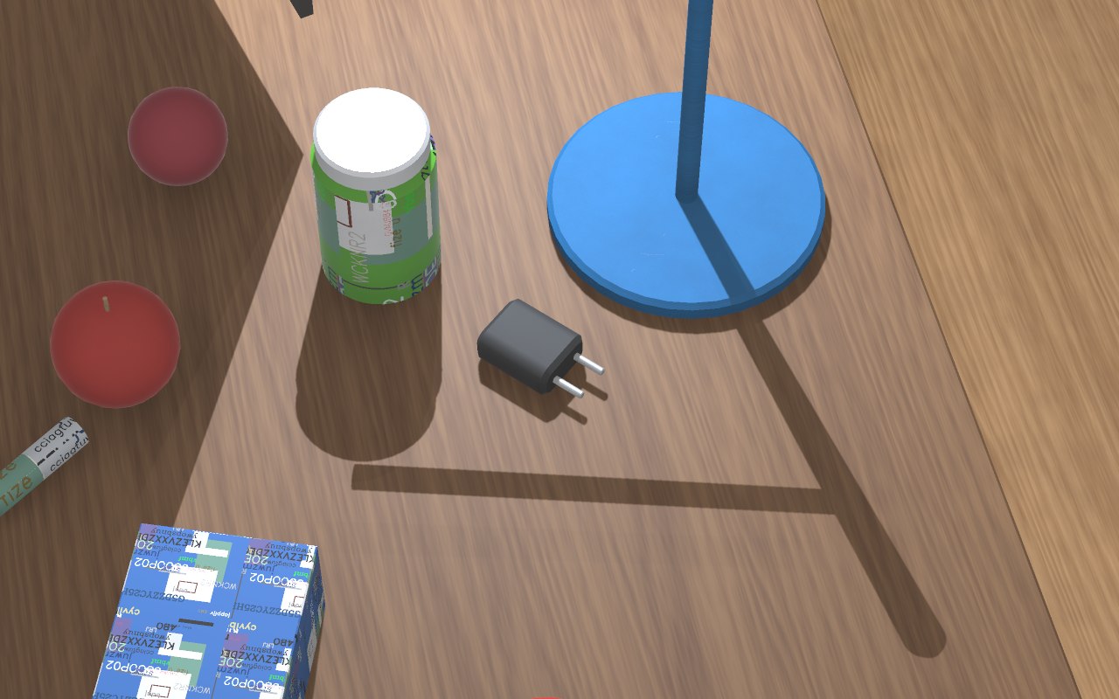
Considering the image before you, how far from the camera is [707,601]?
135.9 cm

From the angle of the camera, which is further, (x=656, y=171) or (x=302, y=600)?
(x=656, y=171)

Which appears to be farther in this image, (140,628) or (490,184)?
(490,184)

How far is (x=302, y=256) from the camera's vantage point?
1.486 m

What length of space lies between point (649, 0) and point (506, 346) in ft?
0.944

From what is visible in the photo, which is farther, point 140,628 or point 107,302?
point 107,302

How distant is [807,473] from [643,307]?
5.31 inches

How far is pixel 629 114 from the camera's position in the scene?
153.0 centimetres

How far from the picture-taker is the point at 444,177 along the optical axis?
152.0 cm

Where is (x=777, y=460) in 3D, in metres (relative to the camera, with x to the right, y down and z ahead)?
(0.117, 0.059, 1.409)

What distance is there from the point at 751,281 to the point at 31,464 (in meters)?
0.405

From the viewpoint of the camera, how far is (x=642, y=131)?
152.3cm

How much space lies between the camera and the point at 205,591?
129.0 centimetres

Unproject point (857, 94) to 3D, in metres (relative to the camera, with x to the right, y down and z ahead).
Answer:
(0.293, -0.250, 2.578)

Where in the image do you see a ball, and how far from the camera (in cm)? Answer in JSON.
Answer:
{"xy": [177, 136], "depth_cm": 147.1}

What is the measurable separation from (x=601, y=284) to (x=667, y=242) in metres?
0.047

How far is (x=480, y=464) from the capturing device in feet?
4.614

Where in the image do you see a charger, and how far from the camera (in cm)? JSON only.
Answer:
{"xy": [533, 348], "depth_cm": 142.4}

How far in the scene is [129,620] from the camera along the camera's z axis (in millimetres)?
1280
